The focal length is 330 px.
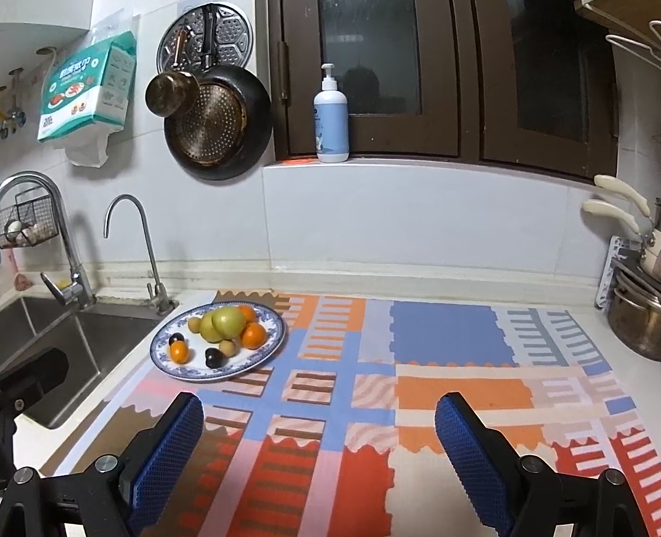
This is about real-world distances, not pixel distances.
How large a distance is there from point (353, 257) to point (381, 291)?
0.083 meters

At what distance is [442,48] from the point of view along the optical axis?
1.652 feet

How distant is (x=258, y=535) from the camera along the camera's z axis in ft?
0.673

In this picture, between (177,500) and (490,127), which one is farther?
(490,127)

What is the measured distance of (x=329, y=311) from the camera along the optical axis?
0.569 m

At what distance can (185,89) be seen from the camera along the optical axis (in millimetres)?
468

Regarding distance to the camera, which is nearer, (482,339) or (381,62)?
(482,339)

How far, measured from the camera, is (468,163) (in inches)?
22.85

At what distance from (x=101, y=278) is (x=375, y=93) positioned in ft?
2.595

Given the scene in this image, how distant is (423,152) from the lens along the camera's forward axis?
23.19 inches

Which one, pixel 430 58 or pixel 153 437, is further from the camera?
pixel 430 58

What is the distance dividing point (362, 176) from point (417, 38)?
31.3 centimetres

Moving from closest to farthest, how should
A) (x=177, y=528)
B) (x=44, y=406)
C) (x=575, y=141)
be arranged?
(x=177, y=528), (x=44, y=406), (x=575, y=141)

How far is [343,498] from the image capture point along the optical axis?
24.3 cm

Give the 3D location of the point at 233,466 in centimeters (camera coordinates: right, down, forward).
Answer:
(-9.6, 19.5, 27.4)

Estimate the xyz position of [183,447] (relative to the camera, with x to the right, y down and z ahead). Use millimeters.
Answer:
(-47, 56, 85)

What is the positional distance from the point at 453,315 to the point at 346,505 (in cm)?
38.5

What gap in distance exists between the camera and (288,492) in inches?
9.81

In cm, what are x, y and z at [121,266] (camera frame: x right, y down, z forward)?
(-52.4, -1.7, 70.8)

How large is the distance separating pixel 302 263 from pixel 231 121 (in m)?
0.301

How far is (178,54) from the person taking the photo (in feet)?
1.613

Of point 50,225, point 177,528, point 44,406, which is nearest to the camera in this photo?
point 177,528

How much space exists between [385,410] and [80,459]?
1.218ft
